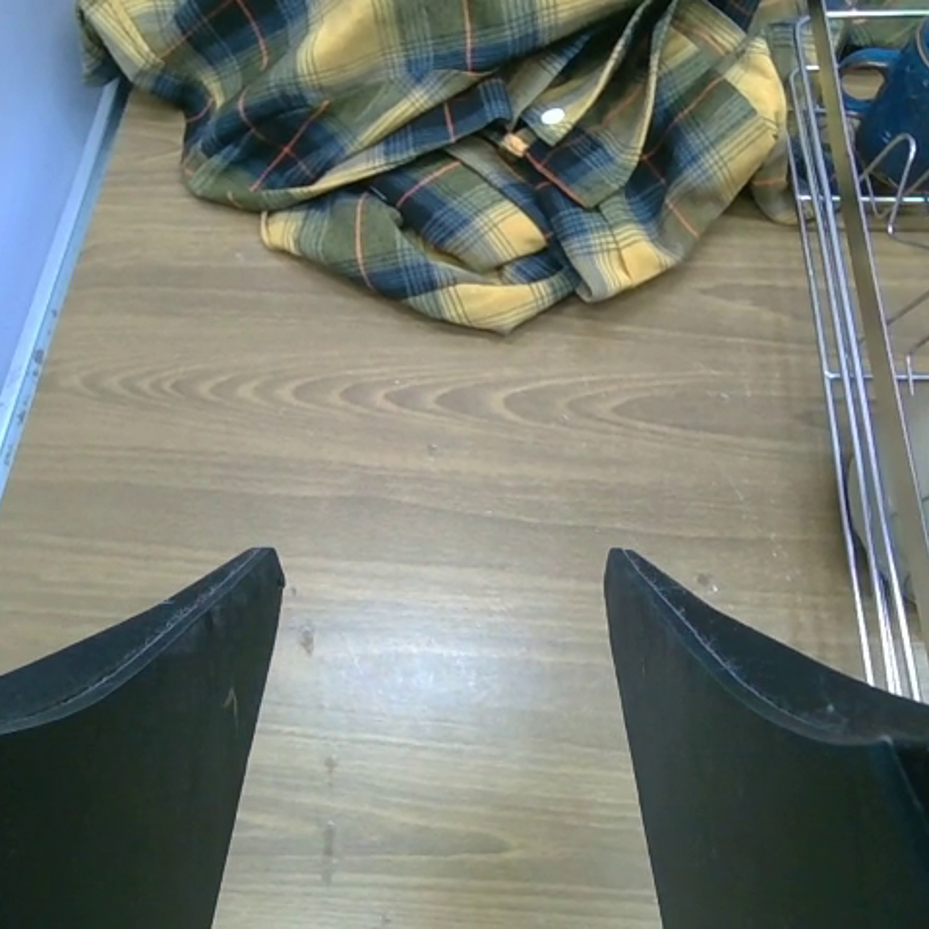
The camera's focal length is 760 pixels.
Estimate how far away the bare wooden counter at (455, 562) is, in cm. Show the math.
Actual size ≈ 43.3 cm
Edges: (9, 480), (856, 637)
Size in pixels = √((856 - 9)² + (637 - 480)²) = 861 px
Depth = focal length × actual size / size in pixels = 760 × 43.3 / 861 = 38.2 cm
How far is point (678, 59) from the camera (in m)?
0.418
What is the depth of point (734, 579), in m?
0.367
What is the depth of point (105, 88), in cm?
50.3
